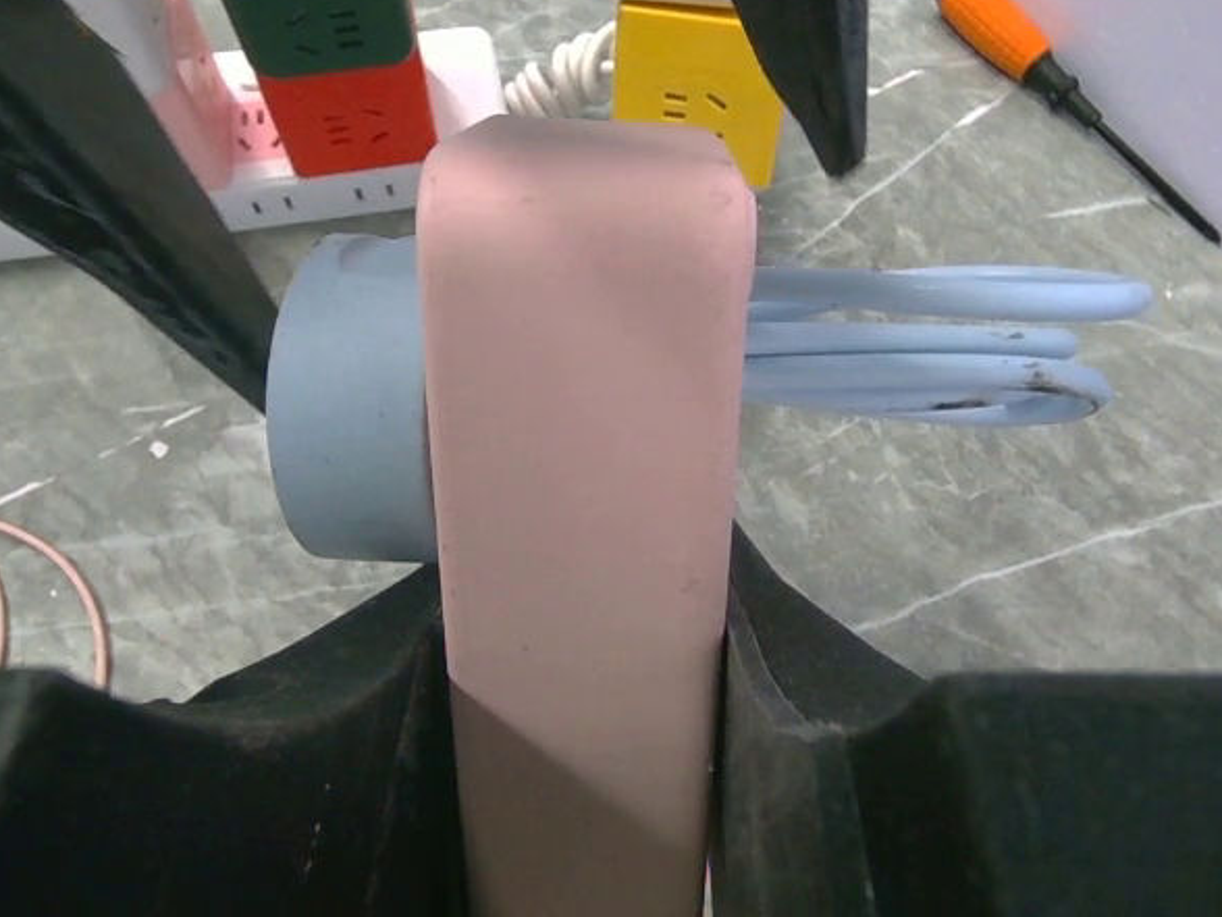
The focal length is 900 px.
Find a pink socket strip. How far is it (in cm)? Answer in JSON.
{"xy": [587, 481], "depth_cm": 7.9}
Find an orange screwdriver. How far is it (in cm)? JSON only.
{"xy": [1013, 34], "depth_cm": 44.9}
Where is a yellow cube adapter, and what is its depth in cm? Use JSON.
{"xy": [695, 53], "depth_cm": 28.8}
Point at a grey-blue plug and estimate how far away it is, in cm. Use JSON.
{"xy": [348, 429], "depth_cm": 8.4}
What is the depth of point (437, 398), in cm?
7.7
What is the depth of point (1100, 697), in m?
0.033
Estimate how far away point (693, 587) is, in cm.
8.3
